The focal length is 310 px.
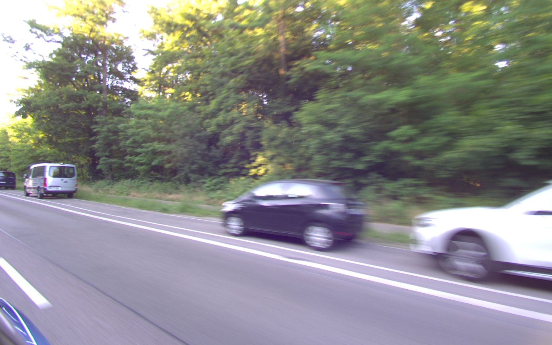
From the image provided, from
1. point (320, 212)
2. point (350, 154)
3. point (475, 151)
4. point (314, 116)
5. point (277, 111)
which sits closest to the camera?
point (320, 212)

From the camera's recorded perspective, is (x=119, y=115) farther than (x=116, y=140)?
Yes

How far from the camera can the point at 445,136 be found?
11071mm

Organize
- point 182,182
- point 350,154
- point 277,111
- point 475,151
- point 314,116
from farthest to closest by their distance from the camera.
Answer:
point 182,182 → point 277,111 → point 314,116 → point 350,154 → point 475,151

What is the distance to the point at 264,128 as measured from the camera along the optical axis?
17.3 meters

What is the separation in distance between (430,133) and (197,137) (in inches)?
519

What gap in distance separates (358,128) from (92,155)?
32.1 m

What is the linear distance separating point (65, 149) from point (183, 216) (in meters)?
24.4

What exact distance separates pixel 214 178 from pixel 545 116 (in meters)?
15.8

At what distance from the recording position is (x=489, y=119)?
31.1 ft

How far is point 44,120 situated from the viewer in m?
28.7

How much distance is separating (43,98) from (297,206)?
31146mm

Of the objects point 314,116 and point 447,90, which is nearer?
point 447,90

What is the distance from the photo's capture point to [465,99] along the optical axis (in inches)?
601

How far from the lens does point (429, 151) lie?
41.1 feet

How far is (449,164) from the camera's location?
1125 centimetres

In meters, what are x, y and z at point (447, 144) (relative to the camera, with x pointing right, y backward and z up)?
(6.23, -11.42, 0.99)

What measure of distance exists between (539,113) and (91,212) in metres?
17.7

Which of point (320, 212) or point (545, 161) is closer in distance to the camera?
point (320, 212)

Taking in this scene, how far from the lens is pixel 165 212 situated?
570 inches

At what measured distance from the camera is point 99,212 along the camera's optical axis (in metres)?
13.7

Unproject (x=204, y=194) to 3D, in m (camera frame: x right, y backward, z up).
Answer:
(-4.34, -18.78, -1.29)

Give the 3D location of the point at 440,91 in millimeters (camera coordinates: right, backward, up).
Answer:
(5656, -10791, 2711)
